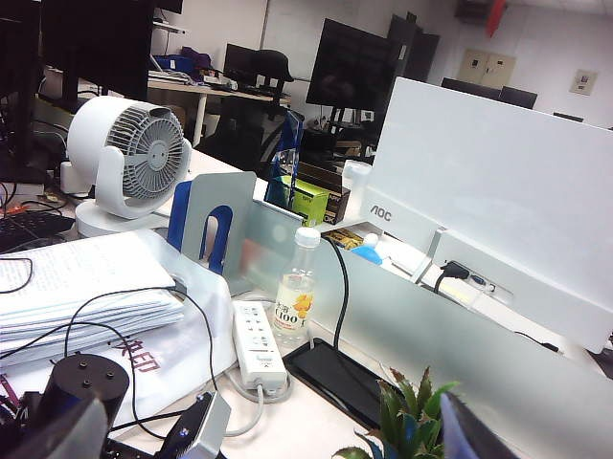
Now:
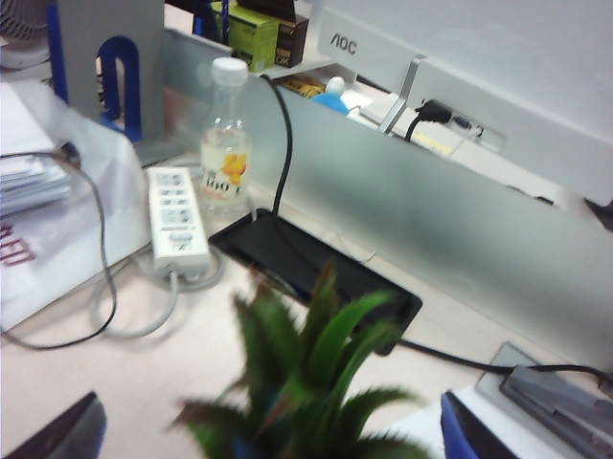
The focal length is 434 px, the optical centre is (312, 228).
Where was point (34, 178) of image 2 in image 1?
[163, 306]
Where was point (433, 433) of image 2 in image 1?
out of view
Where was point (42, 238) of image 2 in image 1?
[163, 352]
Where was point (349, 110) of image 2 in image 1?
[382, 260]
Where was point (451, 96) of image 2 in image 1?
[468, 259]
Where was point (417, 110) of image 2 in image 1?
[441, 268]
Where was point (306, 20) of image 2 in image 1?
[348, 191]
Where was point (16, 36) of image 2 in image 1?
[136, 197]
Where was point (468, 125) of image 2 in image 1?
[483, 282]
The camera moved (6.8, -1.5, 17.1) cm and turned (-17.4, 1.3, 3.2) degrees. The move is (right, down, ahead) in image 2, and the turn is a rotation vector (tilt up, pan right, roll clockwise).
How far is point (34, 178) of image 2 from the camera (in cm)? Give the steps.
Match in image 1: (163, 306)
Lens distortion: small
With the camera's turn undone = (163, 306) rotated by (17.4, -1.3, -3.2) degrees = (154, 182)
Disparity in x = 154 - 34 = 120 px
Pixels from centre = 154 - 312 = -158 px
Depth = (focal length * move right - pixels from centre * move ahead) / disparity = (434 * 6.8 - (-158) * 17.1) / 120 = (2951.2 - (-2701.8)) / 120 = 5653 / 120 = 47.1 cm
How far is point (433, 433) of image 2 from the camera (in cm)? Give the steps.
Match in image 1: out of view, so can't triangulate
Depth by eye ≈ 40.5 cm
